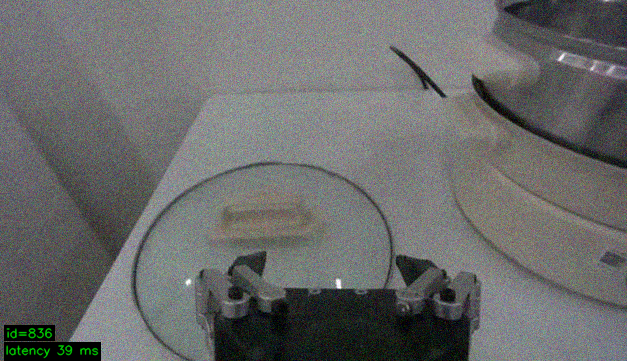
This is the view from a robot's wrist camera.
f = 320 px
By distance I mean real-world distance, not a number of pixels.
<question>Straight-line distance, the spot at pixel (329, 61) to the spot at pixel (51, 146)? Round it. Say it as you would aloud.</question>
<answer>Sixty-three centimetres.</answer>
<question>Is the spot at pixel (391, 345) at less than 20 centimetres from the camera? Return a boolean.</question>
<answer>True</answer>
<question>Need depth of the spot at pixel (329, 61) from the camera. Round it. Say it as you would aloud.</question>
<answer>Sixty-two centimetres.</answer>
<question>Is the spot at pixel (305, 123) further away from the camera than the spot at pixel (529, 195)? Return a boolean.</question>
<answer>True</answer>
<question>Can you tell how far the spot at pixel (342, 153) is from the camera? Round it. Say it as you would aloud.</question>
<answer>Forty-nine centimetres.</answer>
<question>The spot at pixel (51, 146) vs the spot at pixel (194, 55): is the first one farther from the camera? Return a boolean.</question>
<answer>True</answer>
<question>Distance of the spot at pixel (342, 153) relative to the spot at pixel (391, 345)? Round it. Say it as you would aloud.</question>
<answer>Thirty-eight centimetres.</answer>
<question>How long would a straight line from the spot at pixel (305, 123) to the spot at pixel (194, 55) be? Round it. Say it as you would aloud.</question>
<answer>Twenty-five centimetres.</answer>
